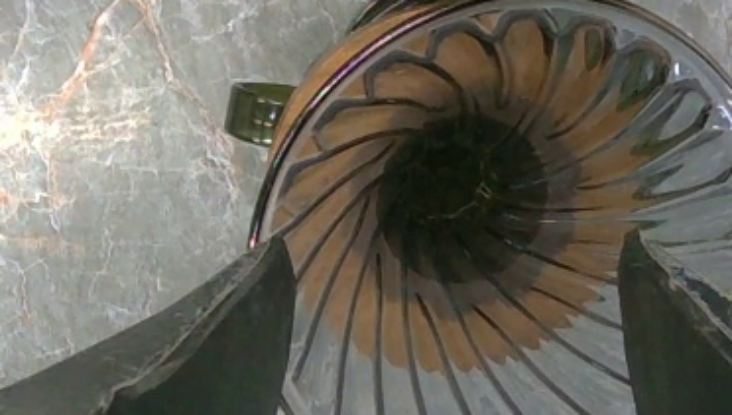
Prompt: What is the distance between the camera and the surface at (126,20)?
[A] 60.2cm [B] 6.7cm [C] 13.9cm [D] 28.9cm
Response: [D] 28.9cm

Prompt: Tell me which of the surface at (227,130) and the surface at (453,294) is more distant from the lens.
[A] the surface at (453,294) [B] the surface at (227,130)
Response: [B] the surface at (227,130)

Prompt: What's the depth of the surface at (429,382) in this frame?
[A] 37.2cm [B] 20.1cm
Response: [B] 20.1cm

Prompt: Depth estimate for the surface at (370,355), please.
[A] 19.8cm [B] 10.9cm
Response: [A] 19.8cm

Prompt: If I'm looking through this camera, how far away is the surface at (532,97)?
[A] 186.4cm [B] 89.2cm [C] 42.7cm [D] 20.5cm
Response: [D] 20.5cm

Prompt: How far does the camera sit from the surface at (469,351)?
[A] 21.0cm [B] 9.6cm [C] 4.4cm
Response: [A] 21.0cm

